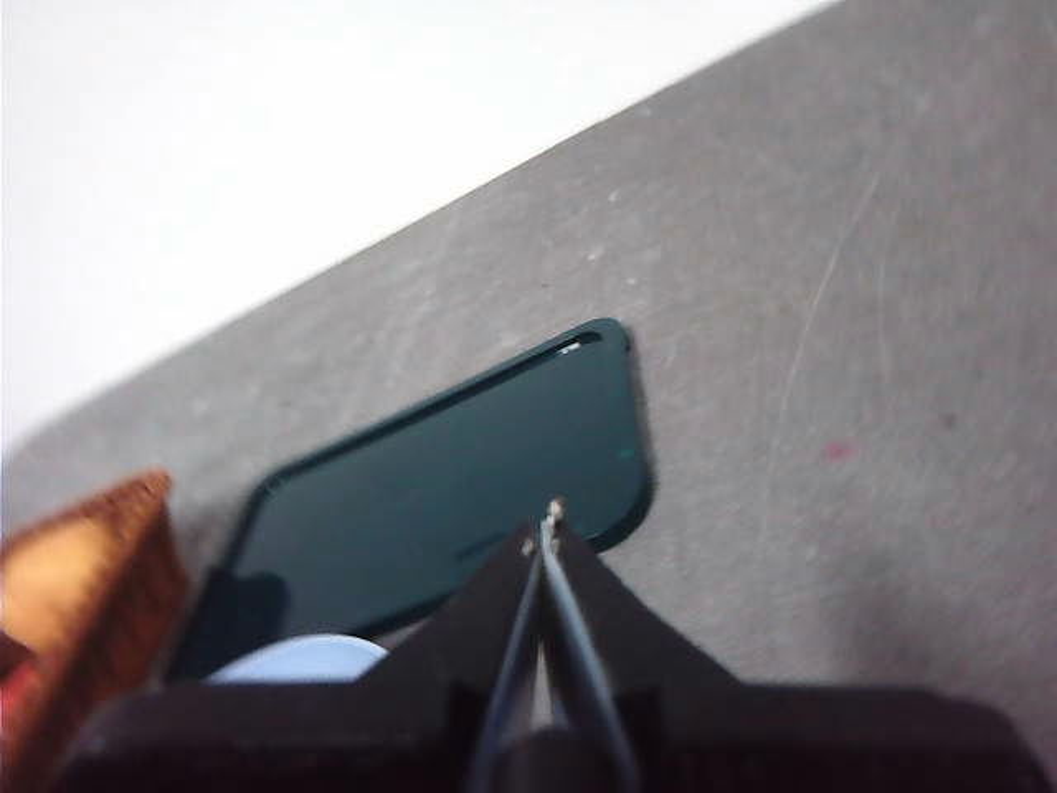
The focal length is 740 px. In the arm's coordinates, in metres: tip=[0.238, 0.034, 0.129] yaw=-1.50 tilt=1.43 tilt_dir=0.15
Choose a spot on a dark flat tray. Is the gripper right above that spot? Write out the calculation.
Dark flat tray: pixel (448, 486)
Where the gripper would land: below the image
Error right in the image: about -0.108 m
Error up in the image: about 0.201 m
Image right, in the arm's axes = (cos(yaw), sin(yaw)) = (cos(-1.50), sin(-1.50)) = (0.071, -0.997)
Image up, in the arm's axes = (-sin(yaw), cos(yaw)) = (0.997, 0.071)
Move = error right * image right + error up * image up = -0.108 * (0.071, -0.997) + 0.201 * (0.997, 0.071) = (0.193, 0.122) m
New position = tip + move = (0.238, 0.034) + (0.193, 0.122) = (0.431, 0.156) m
Length of the move = sqrt(0.193^2 + 0.122^2) = 0.228 m
Lined up (within 0.02 m)? 0.228 >= 0.02, so no
